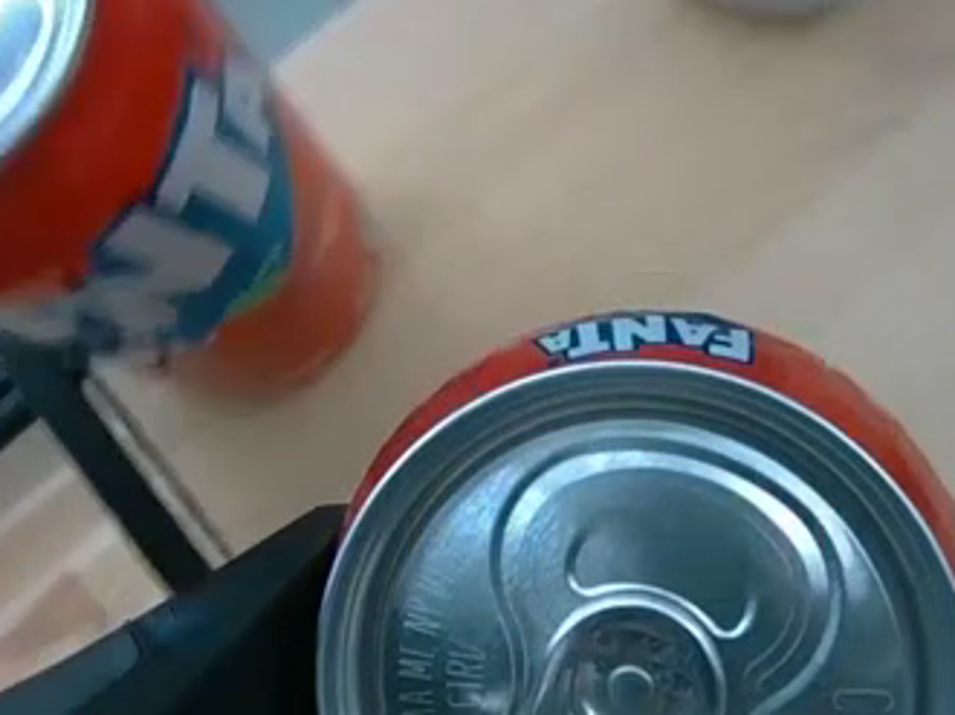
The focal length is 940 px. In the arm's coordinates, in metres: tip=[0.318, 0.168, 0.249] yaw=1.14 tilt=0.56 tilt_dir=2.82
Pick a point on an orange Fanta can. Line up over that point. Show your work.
Orange Fanta can: pixel (649, 641)
Spot straight below the gripper: (641, 551)
Error right in the picture ≈ 0.000 m
Error up in the picture ≈ -0.009 m
Picture right, in the arm's axes = (cos(yaw), sin(yaw)) = (cos(1.14), sin(1.14)) = (0.418, 0.909)
Picture up, in the arm's axes = (-sin(yaw), cos(yaw)) = (-0.909, 0.418)
Move = error right × picture right + error up × picture up = 0.000 × (0.418, 0.909) + (-0.009) × (-0.909, 0.418) = (0.008, -0.004) m
Target = tip + move = (0.318, 0.168) + (0.008, -0.004) = (0.326, 0.164) m
Length of the move = √(0.008² + (-0.004)²) = 0.009 m
Lined up before moving (within 0.02 m)? 0.009 < 0.02, so yes
